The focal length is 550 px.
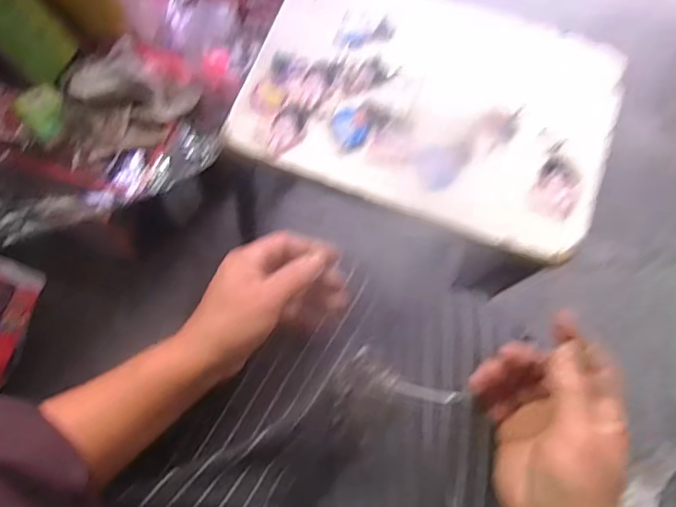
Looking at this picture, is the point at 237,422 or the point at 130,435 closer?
the point at 130,435

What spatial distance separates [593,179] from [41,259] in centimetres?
64.7

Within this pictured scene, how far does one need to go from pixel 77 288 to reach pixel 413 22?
1.896 ft

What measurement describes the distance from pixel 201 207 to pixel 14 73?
0.366 metres

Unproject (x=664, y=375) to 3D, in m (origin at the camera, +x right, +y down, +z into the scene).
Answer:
(0.473, 0.181, 0.951)

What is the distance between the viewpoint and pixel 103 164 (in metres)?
0.592

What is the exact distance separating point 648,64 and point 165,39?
0.908 m

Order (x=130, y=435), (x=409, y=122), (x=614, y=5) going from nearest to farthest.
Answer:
(x=130, y=435)
(x=409, y=122)
(x=614, y=5)

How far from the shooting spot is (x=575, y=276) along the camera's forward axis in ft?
3.300

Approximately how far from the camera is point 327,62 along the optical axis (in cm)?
53.8

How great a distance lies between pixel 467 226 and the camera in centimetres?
51.5

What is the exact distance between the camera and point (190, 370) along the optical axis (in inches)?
13.94

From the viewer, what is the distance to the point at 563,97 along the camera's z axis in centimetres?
55.9

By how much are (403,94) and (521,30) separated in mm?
138

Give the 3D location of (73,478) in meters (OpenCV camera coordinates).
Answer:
(-0.158, 0.135, 0.308)

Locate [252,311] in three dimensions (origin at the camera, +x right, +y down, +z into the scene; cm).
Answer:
(-6.1, 4.0, 37.7)

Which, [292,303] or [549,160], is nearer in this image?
[292,303]

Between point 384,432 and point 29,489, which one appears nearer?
point 29,489

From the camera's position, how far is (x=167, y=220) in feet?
2.785

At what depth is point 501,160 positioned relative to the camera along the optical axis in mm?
534

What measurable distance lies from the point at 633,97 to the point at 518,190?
0.746 m

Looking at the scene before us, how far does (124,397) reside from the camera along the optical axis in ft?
1.114

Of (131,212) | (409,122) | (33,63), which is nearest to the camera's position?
(409,122)
